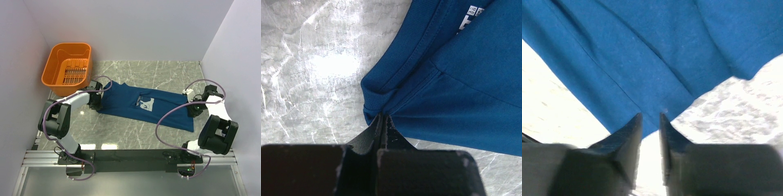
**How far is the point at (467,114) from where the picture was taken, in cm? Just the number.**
15.3

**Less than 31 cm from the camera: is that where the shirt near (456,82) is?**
yes

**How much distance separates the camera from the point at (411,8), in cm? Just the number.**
11.0

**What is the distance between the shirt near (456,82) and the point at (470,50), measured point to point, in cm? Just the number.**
2.8

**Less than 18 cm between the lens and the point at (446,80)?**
yes

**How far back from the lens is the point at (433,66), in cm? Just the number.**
13.1

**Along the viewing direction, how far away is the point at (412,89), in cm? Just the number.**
14.0

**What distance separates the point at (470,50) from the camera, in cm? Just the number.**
12.5

